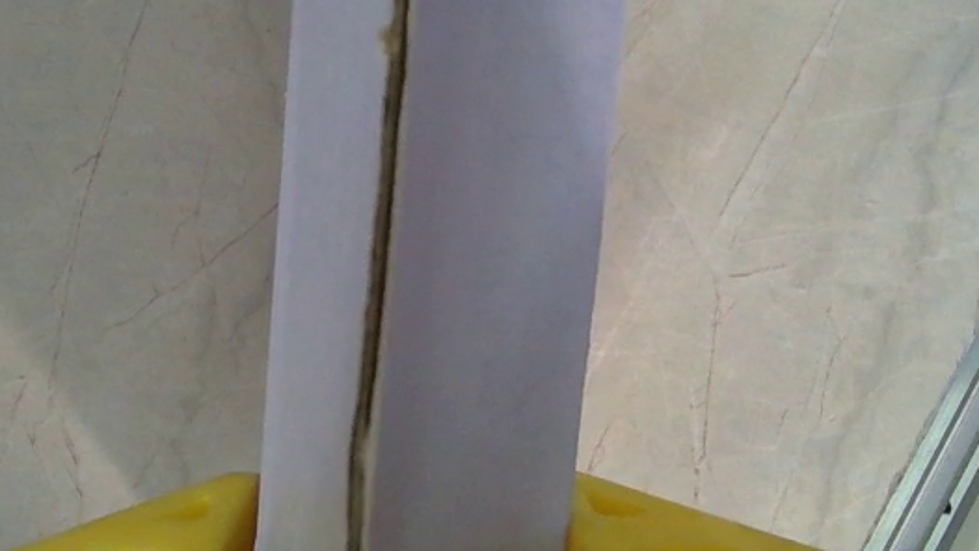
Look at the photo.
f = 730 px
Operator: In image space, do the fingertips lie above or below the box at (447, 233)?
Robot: below
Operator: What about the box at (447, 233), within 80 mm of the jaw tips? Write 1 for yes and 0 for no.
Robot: 1
